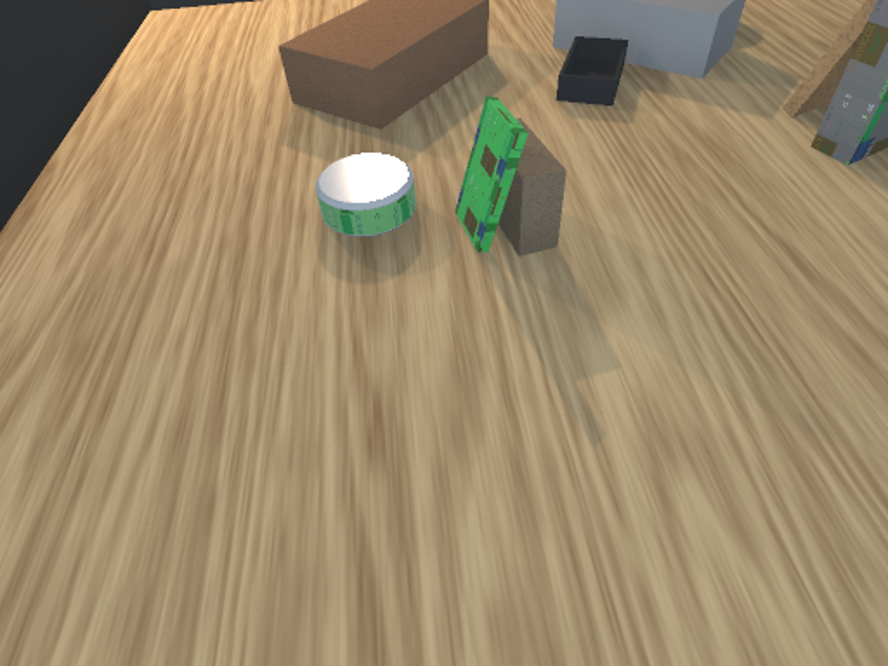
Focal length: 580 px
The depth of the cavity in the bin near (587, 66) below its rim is 0.9 inches.
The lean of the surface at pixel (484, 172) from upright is 17 deg.
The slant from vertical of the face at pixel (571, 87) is 0 deg.
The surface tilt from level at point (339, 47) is 0 deg.
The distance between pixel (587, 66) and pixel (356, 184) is 14.7 inches.
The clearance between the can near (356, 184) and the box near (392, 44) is 4.1 inches.
